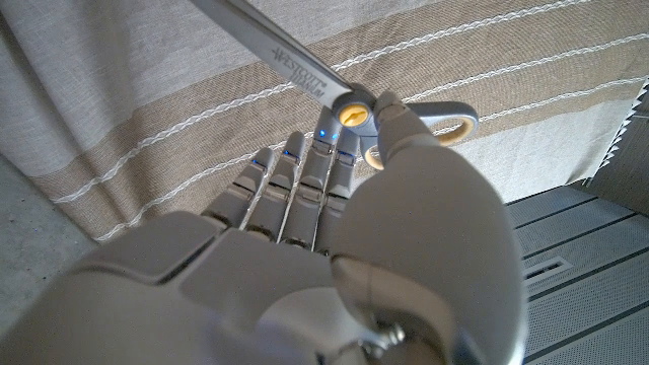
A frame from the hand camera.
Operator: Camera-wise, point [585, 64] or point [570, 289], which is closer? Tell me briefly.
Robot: It's point [585, 64].
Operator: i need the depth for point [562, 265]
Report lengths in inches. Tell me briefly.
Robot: I'd say 52.2 inches.
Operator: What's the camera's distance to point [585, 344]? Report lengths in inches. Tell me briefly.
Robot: Depth: 41.6 inches.
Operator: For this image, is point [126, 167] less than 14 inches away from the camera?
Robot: no
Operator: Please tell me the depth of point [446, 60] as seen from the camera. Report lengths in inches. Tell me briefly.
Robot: 20.7 inches, roughly.
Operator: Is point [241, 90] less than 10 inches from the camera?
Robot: no
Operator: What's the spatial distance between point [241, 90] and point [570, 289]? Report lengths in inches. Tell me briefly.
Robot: Looks like 71.1 inches.
